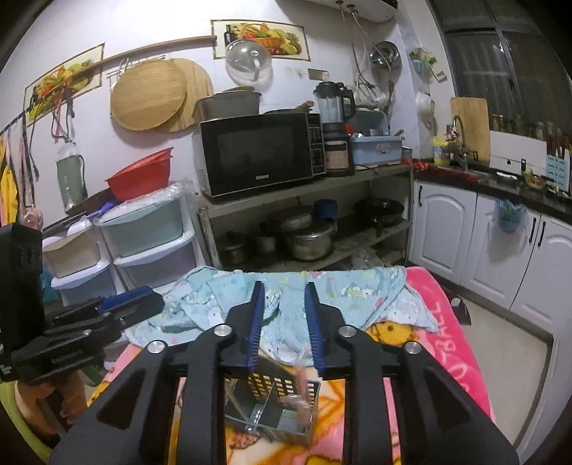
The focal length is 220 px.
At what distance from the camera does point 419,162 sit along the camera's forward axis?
43.00 inches

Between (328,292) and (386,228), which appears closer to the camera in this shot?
(328,292)

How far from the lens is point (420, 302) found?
44.4cm

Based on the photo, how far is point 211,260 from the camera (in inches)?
29.40

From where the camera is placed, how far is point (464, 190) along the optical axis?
86.1 centimetres

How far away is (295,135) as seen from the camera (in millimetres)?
743

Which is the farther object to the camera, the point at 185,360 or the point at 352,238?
the point at 352,238

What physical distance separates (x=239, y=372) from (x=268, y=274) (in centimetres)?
60.5

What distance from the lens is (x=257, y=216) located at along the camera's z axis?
1.17 metres

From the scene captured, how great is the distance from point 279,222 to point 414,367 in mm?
957

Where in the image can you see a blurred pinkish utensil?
(303, 390)

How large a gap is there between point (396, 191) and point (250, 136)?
104.8 centimetres

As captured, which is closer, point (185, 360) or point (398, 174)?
point (185, 360)

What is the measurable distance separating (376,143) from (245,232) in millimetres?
841

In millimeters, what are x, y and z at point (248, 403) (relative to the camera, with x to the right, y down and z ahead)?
(-55, 264, 267)

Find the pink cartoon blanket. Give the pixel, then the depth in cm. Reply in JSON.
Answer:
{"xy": [443, 328], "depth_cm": 35.6}

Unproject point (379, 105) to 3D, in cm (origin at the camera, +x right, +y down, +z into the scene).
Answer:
(59.2, -79.6, 109.2)

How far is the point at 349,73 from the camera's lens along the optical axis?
3.768 ft

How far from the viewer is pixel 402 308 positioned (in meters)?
0.45
